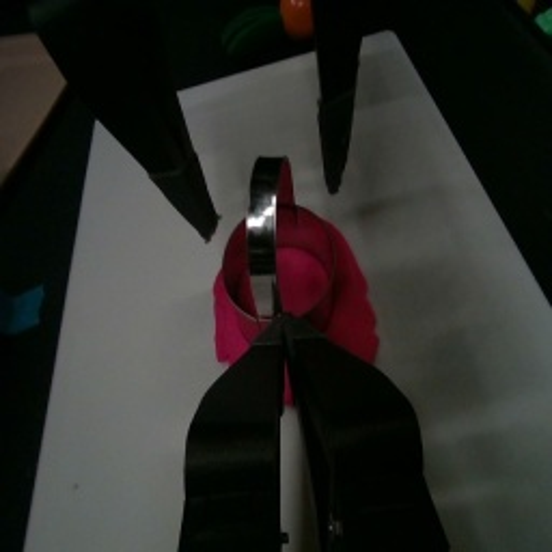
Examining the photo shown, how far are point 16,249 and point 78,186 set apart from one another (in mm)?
55

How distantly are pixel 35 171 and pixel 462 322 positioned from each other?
327 mm

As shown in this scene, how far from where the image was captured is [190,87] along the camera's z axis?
29.9 cm

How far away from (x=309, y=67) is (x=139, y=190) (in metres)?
0.159

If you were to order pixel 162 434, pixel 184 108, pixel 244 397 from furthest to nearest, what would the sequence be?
pixel 184 108 > pixel 162 434 > pixel 244 397

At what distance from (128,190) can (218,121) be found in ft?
0.266

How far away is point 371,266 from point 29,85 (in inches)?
14.54

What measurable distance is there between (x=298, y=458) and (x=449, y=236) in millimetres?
127

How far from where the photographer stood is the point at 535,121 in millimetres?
224

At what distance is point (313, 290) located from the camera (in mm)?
168

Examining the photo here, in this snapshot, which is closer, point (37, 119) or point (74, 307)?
point (74, 307)

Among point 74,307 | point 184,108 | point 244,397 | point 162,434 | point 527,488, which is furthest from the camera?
point 184,108

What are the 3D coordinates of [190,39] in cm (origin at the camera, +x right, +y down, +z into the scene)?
(-8.5, -17.8, 33.5)

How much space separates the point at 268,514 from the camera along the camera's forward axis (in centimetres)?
6.8

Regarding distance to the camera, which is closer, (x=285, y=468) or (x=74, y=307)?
(x=285, y=468)

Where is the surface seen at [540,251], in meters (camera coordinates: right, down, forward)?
(0.145, -0.011, 0.183)

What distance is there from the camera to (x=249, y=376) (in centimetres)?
9.3

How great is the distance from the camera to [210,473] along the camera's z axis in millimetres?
70

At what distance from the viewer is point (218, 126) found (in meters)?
0.268

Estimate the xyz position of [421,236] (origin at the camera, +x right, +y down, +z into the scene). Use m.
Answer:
(0.085, -0.018, 0.197)

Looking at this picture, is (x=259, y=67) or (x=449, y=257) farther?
(x=259, y=67)

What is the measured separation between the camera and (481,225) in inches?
7.65

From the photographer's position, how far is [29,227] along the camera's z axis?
9.87 inches
